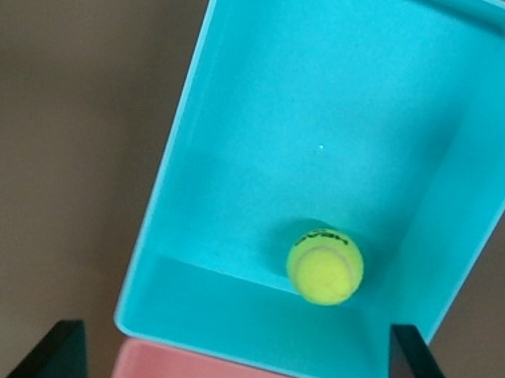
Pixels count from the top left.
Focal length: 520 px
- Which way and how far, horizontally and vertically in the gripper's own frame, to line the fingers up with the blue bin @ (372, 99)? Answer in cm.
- Right by 9.5 cm and up by 6.8 cm.
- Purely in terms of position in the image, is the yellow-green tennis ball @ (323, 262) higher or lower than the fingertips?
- Higher.
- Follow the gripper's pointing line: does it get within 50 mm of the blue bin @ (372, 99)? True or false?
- False.
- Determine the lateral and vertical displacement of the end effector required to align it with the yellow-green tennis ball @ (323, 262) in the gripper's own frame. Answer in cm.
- Right by 5.4 cm and down by 6.8 cm.
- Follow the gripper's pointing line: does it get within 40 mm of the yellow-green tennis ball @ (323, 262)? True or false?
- False.
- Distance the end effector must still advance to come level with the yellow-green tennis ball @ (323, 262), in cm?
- 26.5 cm.
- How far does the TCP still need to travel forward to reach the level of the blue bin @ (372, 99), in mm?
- 286 mm.
